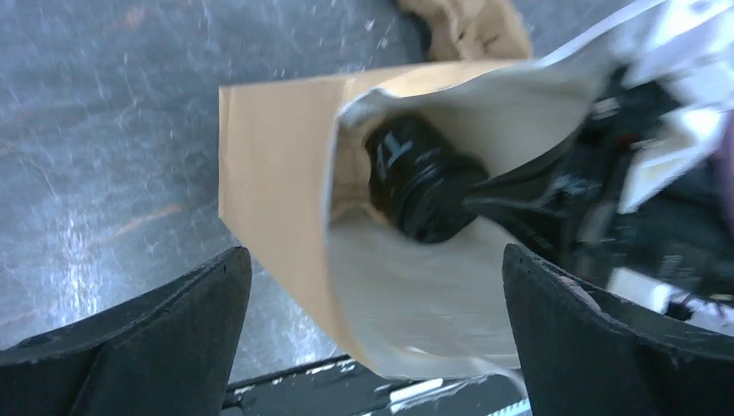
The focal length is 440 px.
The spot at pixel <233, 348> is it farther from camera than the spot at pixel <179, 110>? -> No.
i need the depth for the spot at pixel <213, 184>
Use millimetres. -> 403 mm.
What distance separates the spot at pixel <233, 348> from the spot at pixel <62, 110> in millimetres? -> 323 mm.
